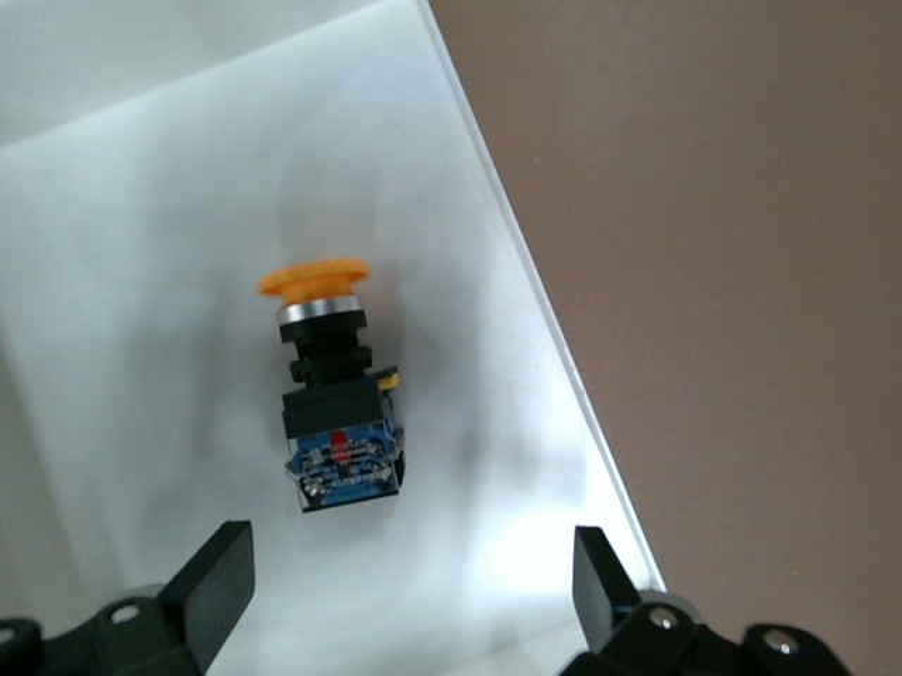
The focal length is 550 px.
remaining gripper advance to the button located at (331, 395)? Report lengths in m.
0.019 m
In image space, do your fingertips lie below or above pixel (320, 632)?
above
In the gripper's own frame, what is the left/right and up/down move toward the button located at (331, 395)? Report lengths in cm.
2.9 cm left; 4.0 cm up
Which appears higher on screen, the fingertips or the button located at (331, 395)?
the button located at (331, 395)
